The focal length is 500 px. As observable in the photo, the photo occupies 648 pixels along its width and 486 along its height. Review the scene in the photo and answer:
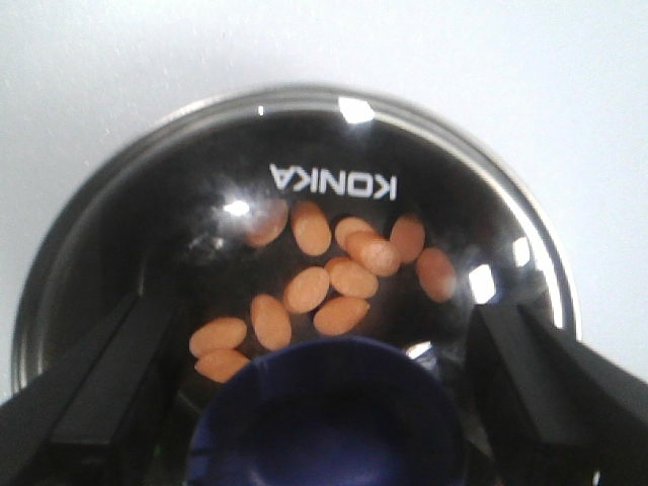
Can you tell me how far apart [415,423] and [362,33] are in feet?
0.606

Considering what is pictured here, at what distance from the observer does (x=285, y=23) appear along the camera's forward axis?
22.6cm

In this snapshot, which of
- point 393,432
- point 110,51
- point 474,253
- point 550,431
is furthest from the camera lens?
point 474,253

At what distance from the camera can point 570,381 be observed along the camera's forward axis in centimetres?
7.8

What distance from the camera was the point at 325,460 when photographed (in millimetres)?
94

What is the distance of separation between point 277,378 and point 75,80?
0.187m

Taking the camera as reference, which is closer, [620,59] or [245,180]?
[245,180]

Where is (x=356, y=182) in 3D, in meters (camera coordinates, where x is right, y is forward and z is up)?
(0.015, 0.226, 0.017)

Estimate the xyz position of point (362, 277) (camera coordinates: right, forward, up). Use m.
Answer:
(0.018, 0.228, -0.026)

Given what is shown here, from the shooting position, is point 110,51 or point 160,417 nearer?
point 160,417

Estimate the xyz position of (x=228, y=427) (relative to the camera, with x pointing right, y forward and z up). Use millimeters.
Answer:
(-18, 93, -39)

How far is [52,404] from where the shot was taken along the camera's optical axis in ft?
0.229

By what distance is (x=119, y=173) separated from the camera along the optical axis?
219 millimetres

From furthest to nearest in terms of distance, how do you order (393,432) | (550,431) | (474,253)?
1. (474,253)
2. (393,432)
3. (550,431)

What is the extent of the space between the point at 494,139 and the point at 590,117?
0.050 m

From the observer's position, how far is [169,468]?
0.213m

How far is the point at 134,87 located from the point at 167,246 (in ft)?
0.237

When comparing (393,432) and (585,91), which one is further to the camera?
(585,91)

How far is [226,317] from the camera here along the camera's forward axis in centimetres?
23.1

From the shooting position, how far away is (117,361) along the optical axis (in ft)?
0.264

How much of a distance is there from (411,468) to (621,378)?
1.67 inches

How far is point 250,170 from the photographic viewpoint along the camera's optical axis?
0.223 metres
